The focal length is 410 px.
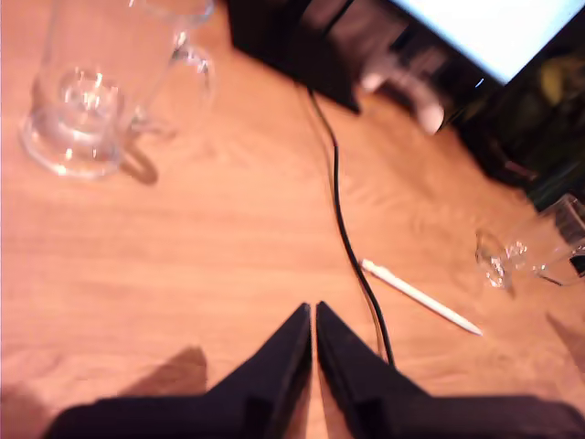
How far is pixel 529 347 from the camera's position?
0.449 meters

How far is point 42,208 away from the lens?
8.26 inches

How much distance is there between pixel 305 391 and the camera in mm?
113

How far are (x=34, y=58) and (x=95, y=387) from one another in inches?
8.41

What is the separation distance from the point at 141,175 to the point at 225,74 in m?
0.179

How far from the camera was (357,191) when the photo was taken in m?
0.421

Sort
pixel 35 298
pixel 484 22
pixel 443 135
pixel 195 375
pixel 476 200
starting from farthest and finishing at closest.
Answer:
pixel 443 135, pixel 476 200, pixel 484 22, pixel 195 375, pixel 35 298

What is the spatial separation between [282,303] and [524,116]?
576mm

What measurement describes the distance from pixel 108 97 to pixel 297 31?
42.6 centimetres

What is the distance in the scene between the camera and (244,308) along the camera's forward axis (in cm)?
25.0

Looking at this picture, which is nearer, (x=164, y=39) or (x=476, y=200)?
(x=164, y=39)

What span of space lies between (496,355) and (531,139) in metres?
0.512

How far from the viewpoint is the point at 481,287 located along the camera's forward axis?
0.461 meters

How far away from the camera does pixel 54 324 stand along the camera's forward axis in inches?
7.21

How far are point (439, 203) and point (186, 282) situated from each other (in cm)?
38.4

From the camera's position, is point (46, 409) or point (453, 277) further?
point (453, 277)

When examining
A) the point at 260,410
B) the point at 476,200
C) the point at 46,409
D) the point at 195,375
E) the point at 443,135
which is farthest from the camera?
the point at 443,135

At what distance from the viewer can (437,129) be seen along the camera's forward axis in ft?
2.149

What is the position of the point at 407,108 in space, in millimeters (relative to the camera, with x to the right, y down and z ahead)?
(169, -195, 674)

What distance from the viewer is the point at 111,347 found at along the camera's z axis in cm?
19.3

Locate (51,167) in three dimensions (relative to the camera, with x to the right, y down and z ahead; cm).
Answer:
(-13.6, -3.3, 22.5)

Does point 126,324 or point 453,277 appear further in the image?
point 453,277

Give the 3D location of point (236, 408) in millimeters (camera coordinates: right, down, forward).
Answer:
(-9, 25, 57)
